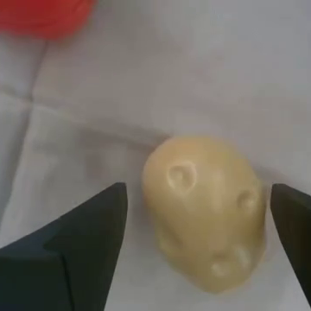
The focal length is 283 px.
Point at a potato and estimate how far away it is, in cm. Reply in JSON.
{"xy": [207, 212], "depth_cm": 9.5}
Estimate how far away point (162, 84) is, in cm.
11.1
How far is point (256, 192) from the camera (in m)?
0.10
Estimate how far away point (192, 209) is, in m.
0.10
